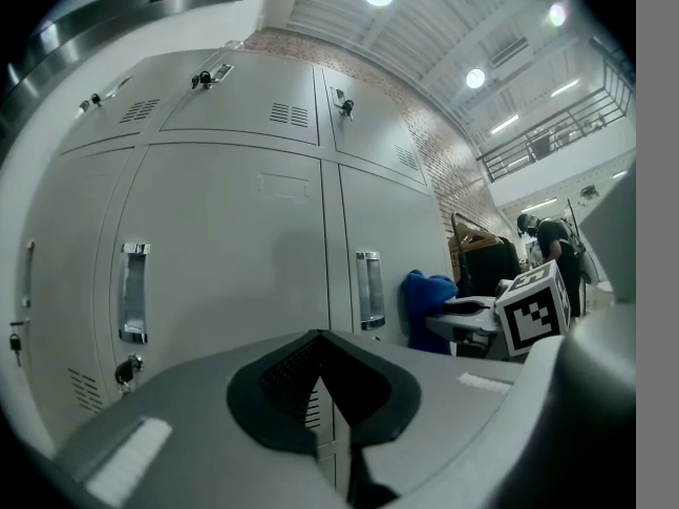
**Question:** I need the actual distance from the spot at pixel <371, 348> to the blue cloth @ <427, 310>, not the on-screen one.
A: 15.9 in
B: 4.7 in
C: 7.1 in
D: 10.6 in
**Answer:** C

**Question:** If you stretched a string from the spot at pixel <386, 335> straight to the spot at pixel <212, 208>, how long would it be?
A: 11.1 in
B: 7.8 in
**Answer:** A

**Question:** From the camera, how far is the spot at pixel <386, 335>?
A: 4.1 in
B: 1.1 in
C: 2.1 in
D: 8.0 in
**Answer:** D

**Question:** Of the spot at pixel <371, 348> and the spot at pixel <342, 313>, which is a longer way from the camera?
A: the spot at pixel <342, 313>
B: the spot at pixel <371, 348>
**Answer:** A

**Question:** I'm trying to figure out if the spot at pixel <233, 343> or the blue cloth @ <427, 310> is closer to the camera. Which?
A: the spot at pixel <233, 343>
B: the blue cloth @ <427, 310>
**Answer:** A

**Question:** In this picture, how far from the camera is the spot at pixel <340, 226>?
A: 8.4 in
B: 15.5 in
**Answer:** A

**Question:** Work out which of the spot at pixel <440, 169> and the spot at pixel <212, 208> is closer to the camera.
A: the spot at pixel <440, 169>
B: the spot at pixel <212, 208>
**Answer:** B

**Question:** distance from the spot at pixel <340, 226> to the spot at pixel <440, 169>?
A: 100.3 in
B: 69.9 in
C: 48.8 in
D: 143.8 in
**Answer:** A

